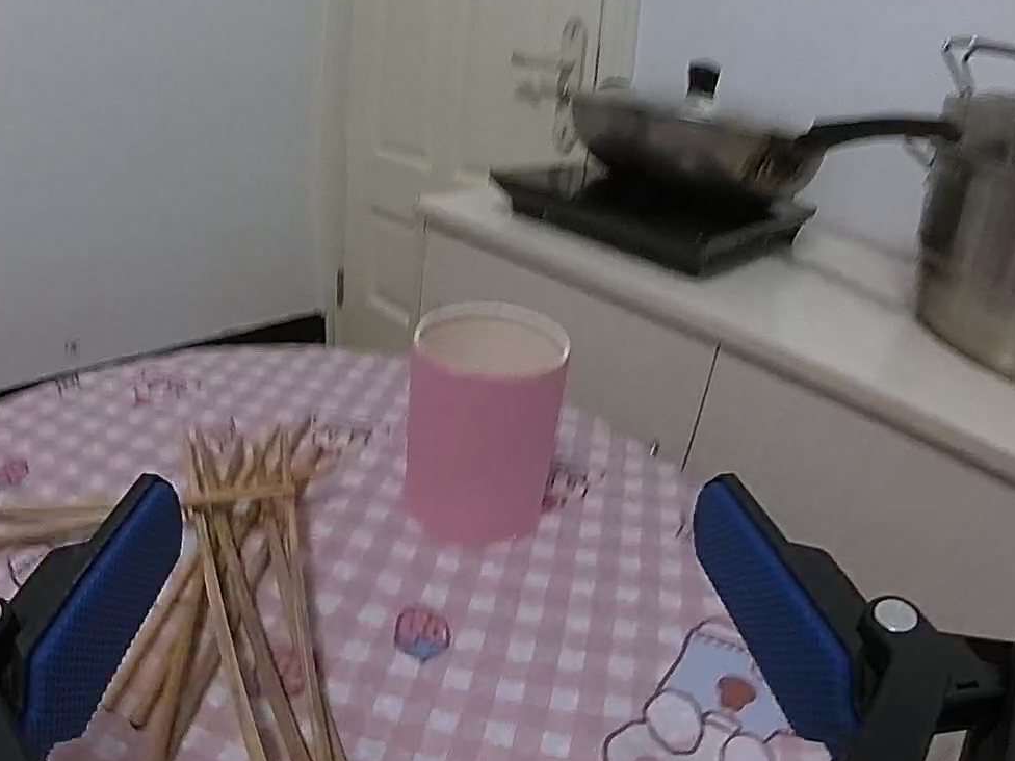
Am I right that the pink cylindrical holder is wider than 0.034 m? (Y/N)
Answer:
Y
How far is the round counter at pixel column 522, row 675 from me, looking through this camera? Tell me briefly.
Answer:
It's about 0.253 m away.
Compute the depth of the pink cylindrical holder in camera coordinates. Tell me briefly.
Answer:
Approximately 0.302 m.
